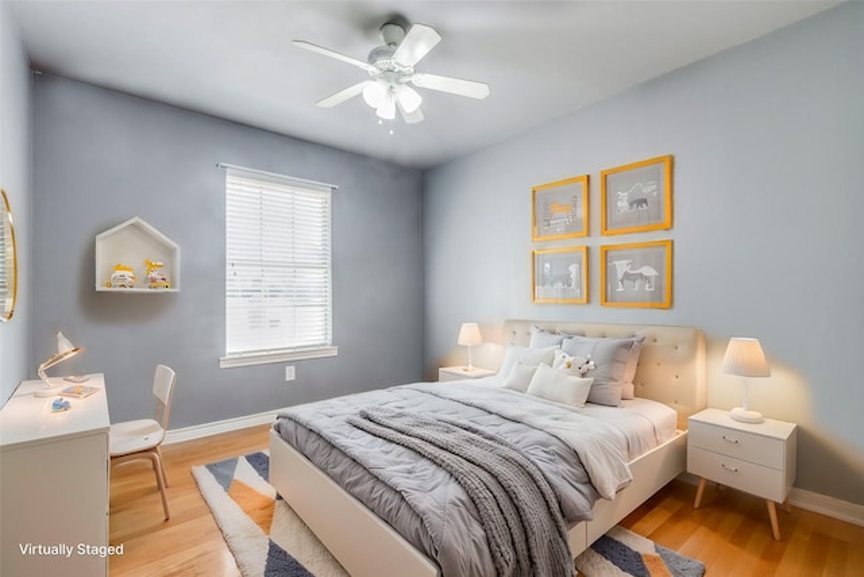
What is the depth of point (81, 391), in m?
2.164
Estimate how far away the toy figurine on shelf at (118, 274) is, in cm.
301.8
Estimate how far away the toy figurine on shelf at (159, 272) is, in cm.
317.0
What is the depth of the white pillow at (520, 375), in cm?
289.1
